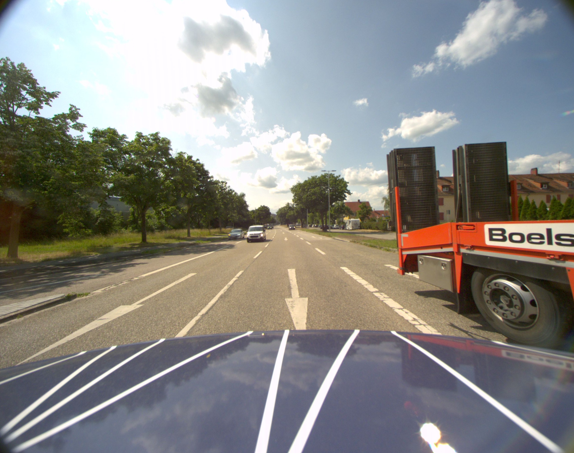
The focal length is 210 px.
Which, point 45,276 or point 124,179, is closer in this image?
point 45,276

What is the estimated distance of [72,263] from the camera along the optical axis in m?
10.9

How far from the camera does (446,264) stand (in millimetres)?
3172

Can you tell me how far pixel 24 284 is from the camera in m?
7.45

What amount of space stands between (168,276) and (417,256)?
7.82 meters

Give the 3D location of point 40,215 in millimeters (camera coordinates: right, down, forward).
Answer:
(-28422, -1226, 23916)

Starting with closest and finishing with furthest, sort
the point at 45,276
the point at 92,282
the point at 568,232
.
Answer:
the point at 568,232 < the point at 92,282 < the point at 45,276

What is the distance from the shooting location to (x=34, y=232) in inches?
935

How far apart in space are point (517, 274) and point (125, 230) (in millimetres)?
50001

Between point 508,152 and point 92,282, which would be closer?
point 508,152

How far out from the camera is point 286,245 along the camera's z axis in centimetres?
1737

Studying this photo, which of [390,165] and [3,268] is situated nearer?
[390,165]

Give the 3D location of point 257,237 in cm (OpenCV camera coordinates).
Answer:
(-300, 116, 2134)

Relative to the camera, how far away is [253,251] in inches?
583

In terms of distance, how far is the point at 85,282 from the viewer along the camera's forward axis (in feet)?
23.8

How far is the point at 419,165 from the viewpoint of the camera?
4508mm

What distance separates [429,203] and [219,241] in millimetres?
25278

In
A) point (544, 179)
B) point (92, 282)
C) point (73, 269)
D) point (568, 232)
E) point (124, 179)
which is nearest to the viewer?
point (568, 232)

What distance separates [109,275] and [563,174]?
234 feet

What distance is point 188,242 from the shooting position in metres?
23.4

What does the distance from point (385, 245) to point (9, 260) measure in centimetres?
2049

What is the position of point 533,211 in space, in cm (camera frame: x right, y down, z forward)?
(2227, -130, 1864)

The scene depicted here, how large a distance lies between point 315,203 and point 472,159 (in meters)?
33.2
